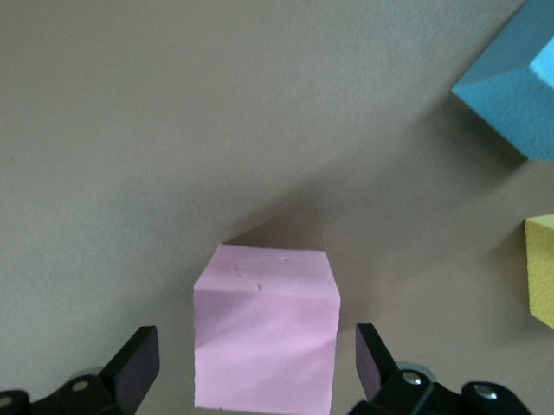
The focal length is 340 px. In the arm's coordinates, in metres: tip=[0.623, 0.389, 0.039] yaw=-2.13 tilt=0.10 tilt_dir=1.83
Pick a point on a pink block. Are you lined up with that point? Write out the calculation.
Pink block: pixel (268, 303)
Where the gripper would land: (257, 330)
Gap right in the picture ≈ 0.008 m
Gap up in the picture ≈ 0.025 m
Picture right, in the arm's axes = (cos(yaw), sin(yaw)) = (cos(-2.13), sin(-2.13)) = (-0.531, -0.848)
Picture up, in the arm's axes = (-sin(yaw), cos(yaw)) = (0.848, -0.531)
Move = gap right × picture right + gap up × picture up = 0.008 × (-0.531, -0.848) + 0.025 × (0.848, -0.531) = (0.017, -0.020) m
Target = tip + move = (0.623, 0.389) + (0.017, -0.020) = (0.640, 0.369) m
Length of the move = √(0.017² + (-0.020)²) = 0.026 m
Lined up (within 0.02 m)? 0.026 ≥ 0.02, so no
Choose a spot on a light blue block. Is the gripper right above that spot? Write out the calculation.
Light blue block: pixel (506, 86)
Where the gripper would land: (257, 330)
Gap right in the picture ≈ 0.109 m
Gap up in the picture ≈ 0.112 m
Picture right, in the arm's axes = (cos(yaw), sin(yaw)) = (cos(-2.13), sin(-2.13)) = (-0.531, -0.848)
Picture up, in the arm's axes = (-sin(yaw), cos(yaw)) = (0.848, -0.531)
Move = gap right × picture right + gap up × picture up = 0.109 × (-0.531, -0.848) + 0.112 × (0.848, -0.531) = (0.037, -0.152) m
Target = tip + move = (0.623, 0.389) + (0.037, -0.152) = (0.660, 0.237) m
Length of the move = √(0.037² + (-0.152)²) = 0.156 m
Lined up (within 0.02 m)? 0.156 ≥ 0.02, so no
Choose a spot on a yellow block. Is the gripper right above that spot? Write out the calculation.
Yellow block: pixel (539, 228)
Where the gripper would land: (257, 330)
Gap right in the picture ≈ 0.150 m
Gap up in the picture ≈ 0.042 m
Picture right, in the arm's axes = (cos(yaw), sin(yaw)) = (cos(-2.13), sin(-2.13)) = (-0.531, -0.848)
Picture up, in the arm's axes = (-sin(yaw), cos(yaw)) = (0.848, -0.531)
Move = gap right × picture right + gap up × picture up = 0.150 × (-0.531, -0.848) + 0.042 × (0.848, -0.531) = (-0.044, -0.150) m
Target = tip + move = (0.623, 0.389) + (-0.044, -0.150) = (0.579, 0.239) m
Length of the move = √((-0.044)² + (-0.150)²) = 0.156 m
Lined up (within 0.02 m)? 0.156 ≥ 0.02, so no
